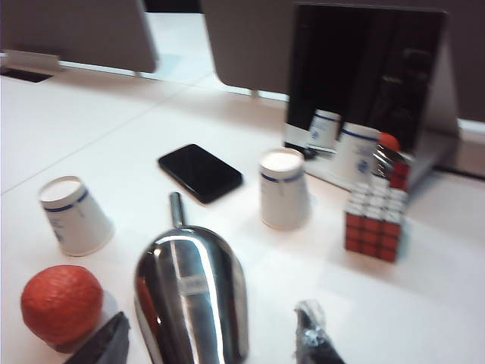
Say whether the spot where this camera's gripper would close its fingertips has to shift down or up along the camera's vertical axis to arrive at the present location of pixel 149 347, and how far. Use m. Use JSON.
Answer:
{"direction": "down", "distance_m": 0.122}

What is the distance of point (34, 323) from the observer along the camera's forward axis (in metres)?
0.313

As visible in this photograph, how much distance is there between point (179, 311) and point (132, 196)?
0.259 m

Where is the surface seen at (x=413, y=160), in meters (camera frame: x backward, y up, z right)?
(-0.481, 0.028, 0.232)

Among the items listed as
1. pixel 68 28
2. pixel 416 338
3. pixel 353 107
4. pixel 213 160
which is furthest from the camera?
pixel 68 28

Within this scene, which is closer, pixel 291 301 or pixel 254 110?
pixel 291 301

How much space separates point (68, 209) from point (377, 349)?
368mm

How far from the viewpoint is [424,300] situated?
347 millimetres

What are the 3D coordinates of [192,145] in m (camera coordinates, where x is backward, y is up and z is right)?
(-0.627, 0.065, -0.098)

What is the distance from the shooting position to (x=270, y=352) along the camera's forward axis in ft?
1.059

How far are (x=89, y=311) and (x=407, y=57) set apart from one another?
1.421 feet

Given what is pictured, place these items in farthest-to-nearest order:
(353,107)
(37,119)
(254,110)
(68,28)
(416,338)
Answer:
(68,28)
(37,119)
(254,110)
(353,107)
(416,338)

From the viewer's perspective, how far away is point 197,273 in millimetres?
352

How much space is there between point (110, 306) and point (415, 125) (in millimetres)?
409

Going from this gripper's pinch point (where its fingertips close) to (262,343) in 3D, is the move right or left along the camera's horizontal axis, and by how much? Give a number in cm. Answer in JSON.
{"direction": "right", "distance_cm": 2.4}

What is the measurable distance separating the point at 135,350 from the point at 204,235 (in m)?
0.132

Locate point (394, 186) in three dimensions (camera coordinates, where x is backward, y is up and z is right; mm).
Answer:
(-457, -7, 195)

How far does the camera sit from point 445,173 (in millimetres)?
503

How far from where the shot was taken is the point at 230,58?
75.2 cm

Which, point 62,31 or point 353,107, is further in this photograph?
point 62,31

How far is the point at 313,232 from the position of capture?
438mm

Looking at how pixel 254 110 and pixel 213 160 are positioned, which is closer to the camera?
pixel 213 160

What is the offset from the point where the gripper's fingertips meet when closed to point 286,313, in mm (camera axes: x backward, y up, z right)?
(-257, -98, 49)

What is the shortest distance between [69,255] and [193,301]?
0.215m

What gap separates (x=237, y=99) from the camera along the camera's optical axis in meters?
0.793

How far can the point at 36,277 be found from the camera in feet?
1.106

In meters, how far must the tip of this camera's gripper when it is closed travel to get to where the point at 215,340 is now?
0.241
